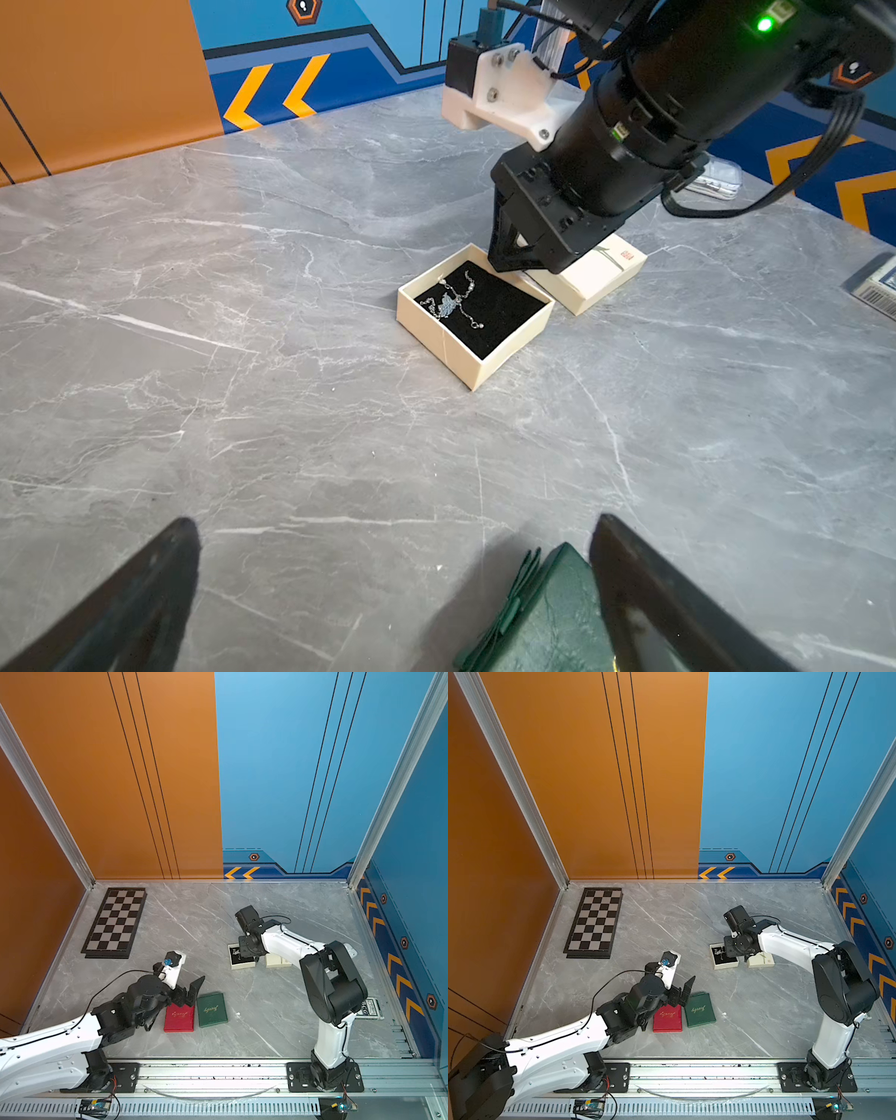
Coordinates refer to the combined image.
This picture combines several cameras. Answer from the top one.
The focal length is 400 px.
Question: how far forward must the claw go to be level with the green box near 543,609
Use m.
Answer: 0.040

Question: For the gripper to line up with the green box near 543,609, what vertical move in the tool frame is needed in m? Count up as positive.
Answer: -0.104

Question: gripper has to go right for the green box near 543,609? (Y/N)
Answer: Y

